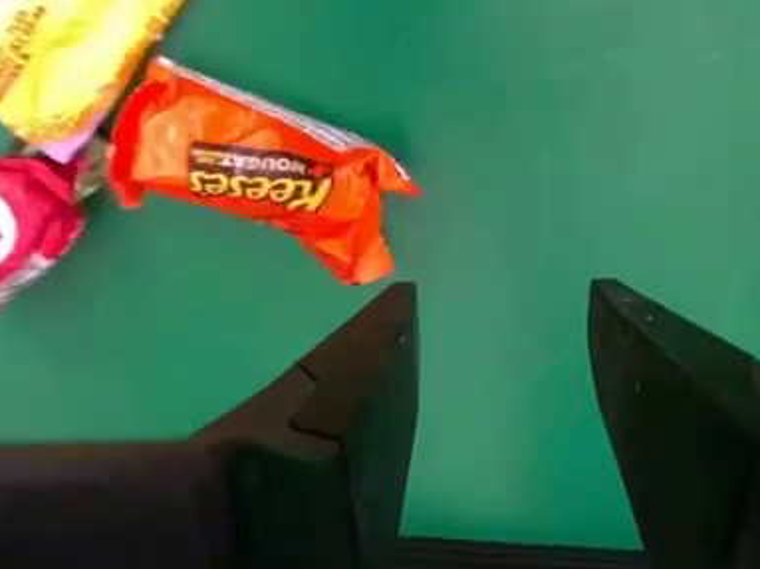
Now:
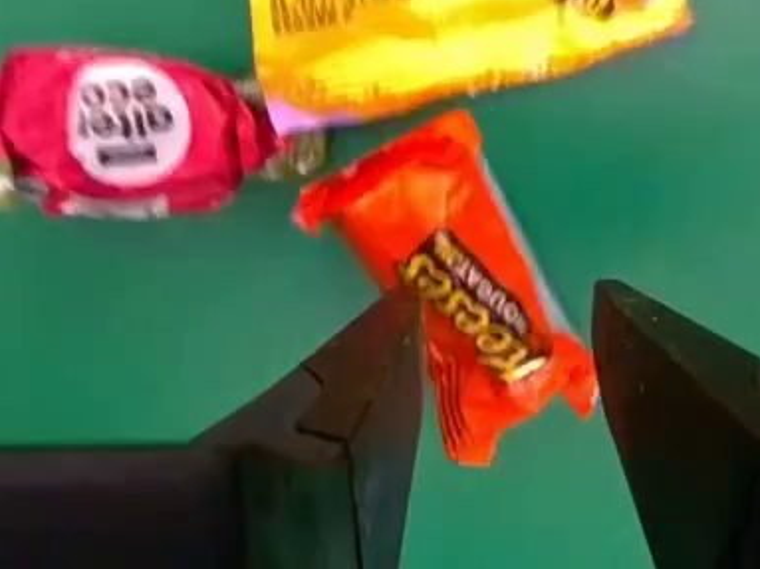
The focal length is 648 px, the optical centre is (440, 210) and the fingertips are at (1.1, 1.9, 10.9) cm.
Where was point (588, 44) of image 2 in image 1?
out of view
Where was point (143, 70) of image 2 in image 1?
out of view
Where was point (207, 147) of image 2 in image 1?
[24, 204]
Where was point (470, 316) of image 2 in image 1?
[254, 186]
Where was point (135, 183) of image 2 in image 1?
[6, 257]
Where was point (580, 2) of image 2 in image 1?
out of view
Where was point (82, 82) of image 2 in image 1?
out of view
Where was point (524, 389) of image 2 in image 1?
[335, 205]
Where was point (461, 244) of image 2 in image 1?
[213, 145]
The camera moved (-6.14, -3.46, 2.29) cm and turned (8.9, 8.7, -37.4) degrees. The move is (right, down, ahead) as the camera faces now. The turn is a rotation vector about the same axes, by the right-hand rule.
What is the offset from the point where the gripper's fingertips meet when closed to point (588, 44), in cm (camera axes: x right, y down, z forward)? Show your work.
Match in image 1: out of view, so can't triangulate
Depth by eye: about 11.7 cm
Right of the camera = (x - centre x) * depth / focal length = (588 - 440) * 11.7 / 648 = 2.7 cm
Down from the camera = (y - centre y) * depth / focal length = (44 - 210) * 11.7 / 648 = -3.0 cm
From the fingertips = (right, down, depth) - fingertips = (2.7, -3.0, 11.7) - (1.1, 1.9, 10.9) = (1.6, -4.9, 0.8) cm
If I closed now, would that point be between the fingertips? no
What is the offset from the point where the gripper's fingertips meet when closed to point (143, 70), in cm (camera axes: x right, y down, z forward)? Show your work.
Match in image 1: out of view, so can't triangulate
Depth by eye: about 10.8 cm
Right of the camera = (x - centre x) * depth / focal length = (143 - 440) * 10.8 / 648 = -5.0 cm
Down from the camera = (y - centre y) * depth / focal length = (70 - 210) * 10.8 / 648 = -2.3 cm
From the fingertips = (right, down, depth) - fingertips = (-5.0, -2.3, 10.8) - (1.1, 1.9, 10.9) = (-6.1, -4.2, -0.1) cm
If I closed now, would that point be between the fingertips? no
